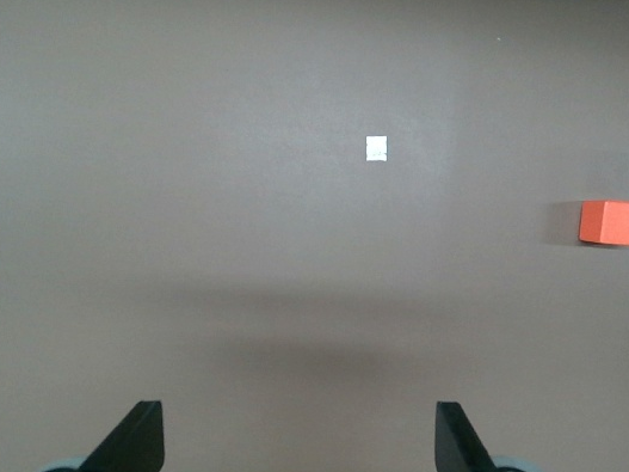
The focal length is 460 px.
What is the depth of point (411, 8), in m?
0.552
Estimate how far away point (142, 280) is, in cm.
57.7
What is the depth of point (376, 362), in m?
0.585
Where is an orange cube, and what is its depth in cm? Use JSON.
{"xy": [614, 222], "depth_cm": 52.2}
